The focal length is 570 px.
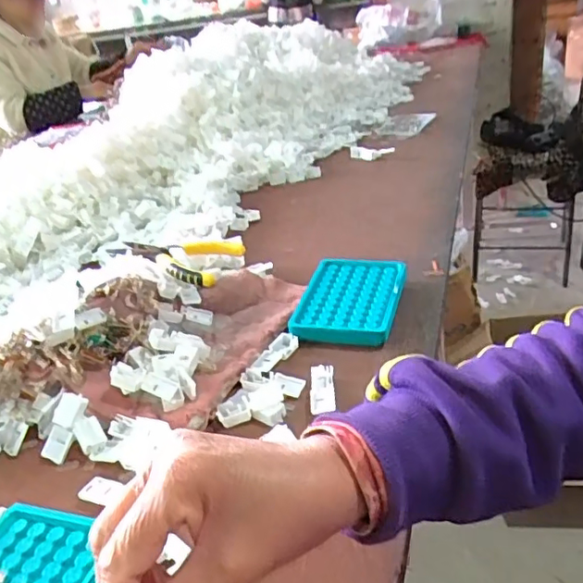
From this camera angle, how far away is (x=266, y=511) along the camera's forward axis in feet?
0.776

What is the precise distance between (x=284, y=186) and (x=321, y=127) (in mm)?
262

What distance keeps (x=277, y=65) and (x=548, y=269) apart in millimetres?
1231

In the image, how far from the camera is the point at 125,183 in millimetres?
967

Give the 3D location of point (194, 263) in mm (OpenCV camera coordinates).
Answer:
(-115, -34, 680)

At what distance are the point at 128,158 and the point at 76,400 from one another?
617 millimetres

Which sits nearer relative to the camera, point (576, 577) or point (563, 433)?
point (563, 433)

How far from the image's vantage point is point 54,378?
0.498m

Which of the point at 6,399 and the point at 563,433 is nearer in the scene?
the point at 563,433

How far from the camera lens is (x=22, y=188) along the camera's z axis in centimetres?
84.1

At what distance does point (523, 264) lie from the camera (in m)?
2.114

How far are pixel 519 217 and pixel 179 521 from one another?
96.78 inches

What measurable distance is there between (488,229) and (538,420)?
222.7 centimetres

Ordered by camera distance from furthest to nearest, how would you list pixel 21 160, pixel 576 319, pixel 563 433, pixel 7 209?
pixel 21 160, pixel 7 209, pixel 576 319, pixel 563 433

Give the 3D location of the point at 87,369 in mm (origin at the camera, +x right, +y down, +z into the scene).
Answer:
(-180, 69, 505)

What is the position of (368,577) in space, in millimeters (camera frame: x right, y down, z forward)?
(46, 172, 344)

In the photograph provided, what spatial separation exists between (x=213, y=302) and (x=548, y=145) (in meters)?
1.571

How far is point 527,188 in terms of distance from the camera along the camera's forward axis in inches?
91.12

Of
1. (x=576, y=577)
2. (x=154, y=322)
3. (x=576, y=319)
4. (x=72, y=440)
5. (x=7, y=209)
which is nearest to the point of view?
(x=576, y=319)

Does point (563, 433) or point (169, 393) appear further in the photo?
point (169, 393)

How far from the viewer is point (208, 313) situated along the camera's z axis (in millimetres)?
602

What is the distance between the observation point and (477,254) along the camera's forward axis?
2097 mm

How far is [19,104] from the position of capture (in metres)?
1.754
